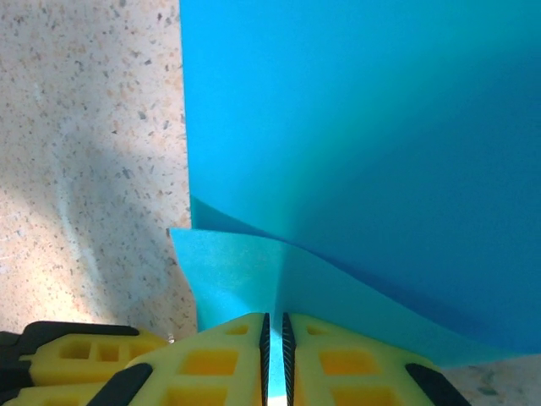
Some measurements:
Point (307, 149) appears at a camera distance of 3in.
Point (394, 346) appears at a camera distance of 3in.
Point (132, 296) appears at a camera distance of 6in.
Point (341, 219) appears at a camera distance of 3in.
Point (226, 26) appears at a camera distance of 3in.
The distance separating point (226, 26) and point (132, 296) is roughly 5in.
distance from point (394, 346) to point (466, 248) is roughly 1in
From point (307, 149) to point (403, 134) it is 1in.
